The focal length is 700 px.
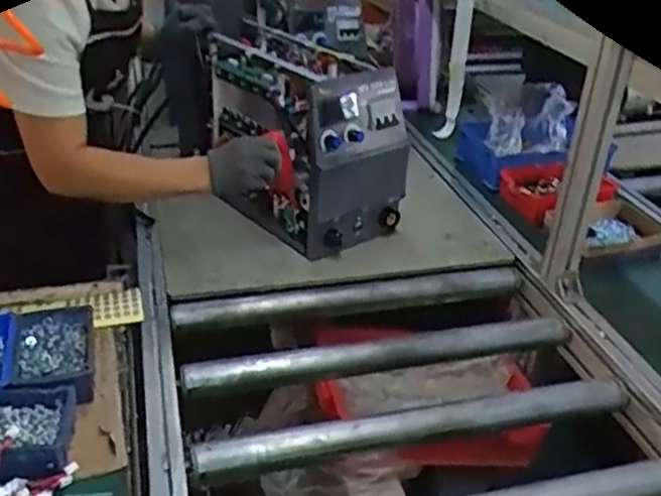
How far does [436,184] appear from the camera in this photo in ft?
5.214

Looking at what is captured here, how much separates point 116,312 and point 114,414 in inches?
8.30

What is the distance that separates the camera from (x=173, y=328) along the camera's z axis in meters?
1.117

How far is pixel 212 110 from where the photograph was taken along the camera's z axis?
1.502 meters

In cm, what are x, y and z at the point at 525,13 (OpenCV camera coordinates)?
(36.1, -43.4, 130.5)

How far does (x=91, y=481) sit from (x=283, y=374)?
1.110 ft

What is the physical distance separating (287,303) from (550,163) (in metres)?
0.692

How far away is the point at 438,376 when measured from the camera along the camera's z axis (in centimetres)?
126.6

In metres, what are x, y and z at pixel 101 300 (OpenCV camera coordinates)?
(-0.347, 0.080, 1.066)

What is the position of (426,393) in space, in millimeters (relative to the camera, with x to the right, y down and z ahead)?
(173, 262, 1267)

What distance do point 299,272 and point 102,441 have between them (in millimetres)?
530

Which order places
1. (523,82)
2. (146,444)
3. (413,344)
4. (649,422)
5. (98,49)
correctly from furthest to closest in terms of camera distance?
(523,82) > (98,49) > (413,344) > (649,422) > (146,444)

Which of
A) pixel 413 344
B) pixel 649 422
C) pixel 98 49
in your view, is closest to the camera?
pixel 649 422

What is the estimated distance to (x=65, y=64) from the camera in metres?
1.064

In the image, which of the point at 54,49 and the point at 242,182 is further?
the point at 242,182

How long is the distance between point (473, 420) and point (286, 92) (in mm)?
655

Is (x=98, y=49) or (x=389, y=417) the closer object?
(x=389, y=417)

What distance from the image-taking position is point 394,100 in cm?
126.5

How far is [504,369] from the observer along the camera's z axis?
129.7 centimetres

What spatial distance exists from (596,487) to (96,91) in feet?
3.354

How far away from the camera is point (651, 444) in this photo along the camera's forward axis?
0.954m

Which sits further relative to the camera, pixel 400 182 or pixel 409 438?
pixel 400 182

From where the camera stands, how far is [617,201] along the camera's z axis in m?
1.446
